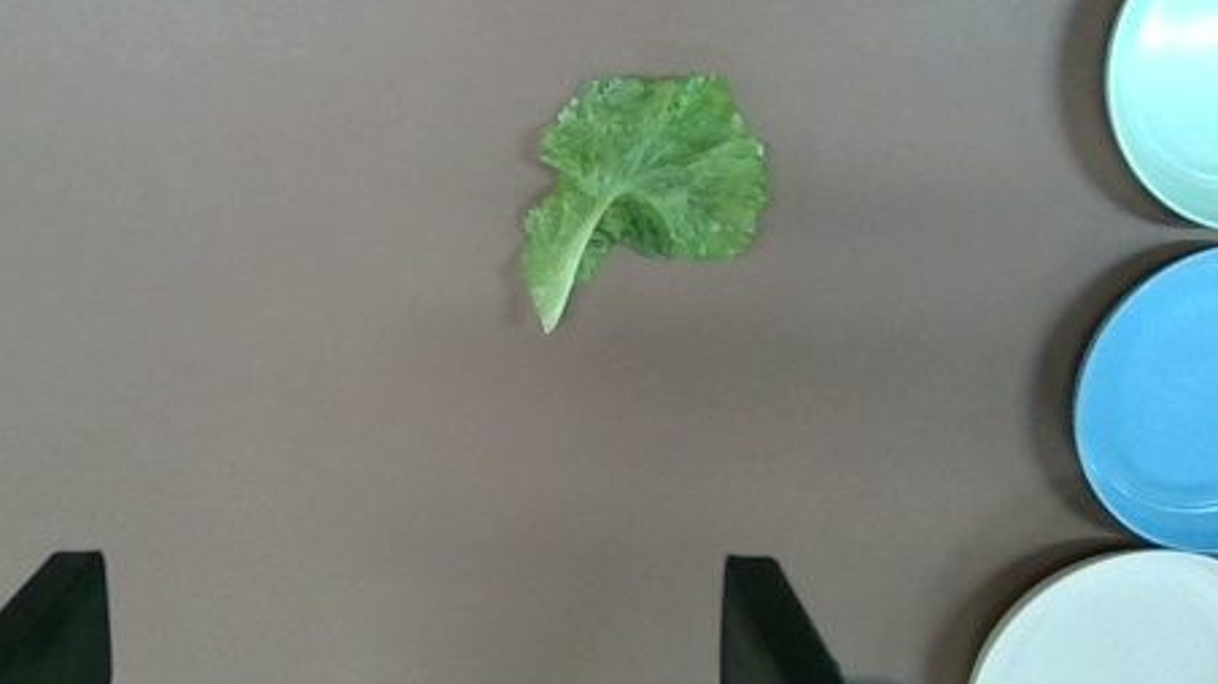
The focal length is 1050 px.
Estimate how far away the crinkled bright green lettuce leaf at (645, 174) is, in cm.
61.2
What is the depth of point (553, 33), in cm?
60.6
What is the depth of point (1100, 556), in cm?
67.5
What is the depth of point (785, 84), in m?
0.617
